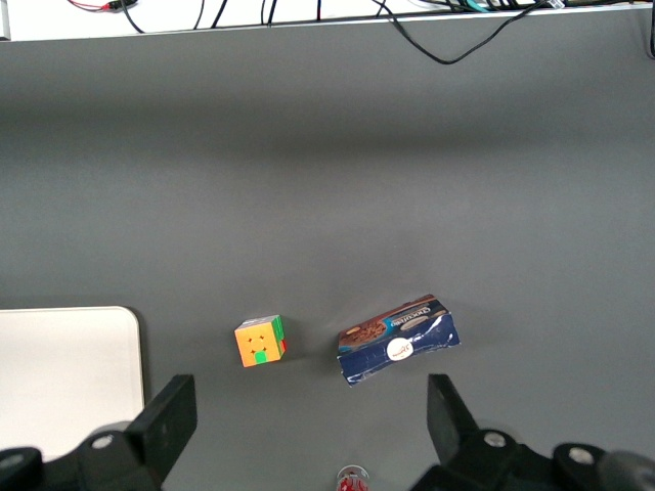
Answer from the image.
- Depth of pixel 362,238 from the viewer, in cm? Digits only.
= 62.9
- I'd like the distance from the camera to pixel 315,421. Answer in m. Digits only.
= 0.646
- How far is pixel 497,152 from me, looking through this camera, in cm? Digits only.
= 61.7
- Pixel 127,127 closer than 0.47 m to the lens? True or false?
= false
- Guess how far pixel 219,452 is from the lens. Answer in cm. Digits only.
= 65.8
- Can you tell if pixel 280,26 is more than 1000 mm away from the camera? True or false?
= false
